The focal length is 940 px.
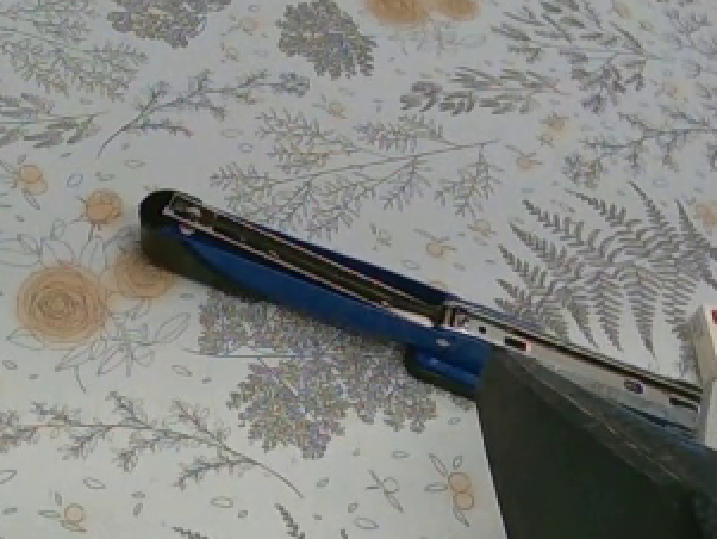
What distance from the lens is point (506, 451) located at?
144 millimetres

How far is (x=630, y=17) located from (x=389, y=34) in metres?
0.18

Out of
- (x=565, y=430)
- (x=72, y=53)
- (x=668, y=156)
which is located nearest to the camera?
(x=565, y=430)

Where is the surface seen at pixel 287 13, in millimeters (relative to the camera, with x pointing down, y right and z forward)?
(-147, -42, 535)

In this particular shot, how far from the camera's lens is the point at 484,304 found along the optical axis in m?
0.47

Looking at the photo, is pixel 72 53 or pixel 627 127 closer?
pixel 72 53

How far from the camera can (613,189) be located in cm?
53.7

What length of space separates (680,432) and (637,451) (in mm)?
358

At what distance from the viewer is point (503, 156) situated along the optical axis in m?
0.53

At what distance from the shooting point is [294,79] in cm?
50.8

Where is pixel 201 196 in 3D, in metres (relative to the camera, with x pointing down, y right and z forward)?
(-0.035, -0.076, 0.446)

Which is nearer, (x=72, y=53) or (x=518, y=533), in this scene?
(x=518, y=533)

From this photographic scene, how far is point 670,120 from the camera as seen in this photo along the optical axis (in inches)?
23.05

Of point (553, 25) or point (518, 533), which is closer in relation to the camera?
point (518, 533)

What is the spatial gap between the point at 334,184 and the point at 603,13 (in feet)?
0.83

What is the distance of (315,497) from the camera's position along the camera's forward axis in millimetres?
385

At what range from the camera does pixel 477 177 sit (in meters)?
0.51

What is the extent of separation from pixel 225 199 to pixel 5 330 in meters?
0.13

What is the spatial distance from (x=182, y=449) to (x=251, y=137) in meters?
0.17

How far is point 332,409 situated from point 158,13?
0.24 meters

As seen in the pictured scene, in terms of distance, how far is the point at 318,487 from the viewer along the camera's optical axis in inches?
15.26

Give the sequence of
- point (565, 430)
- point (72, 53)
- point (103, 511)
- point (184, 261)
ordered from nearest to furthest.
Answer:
1. point (565, 430)
2. point (103, 511)
3. point (184, 261)
4. point (72, 53)

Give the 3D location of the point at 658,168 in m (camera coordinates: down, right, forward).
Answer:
(-0.058, 0.168, 0.559)
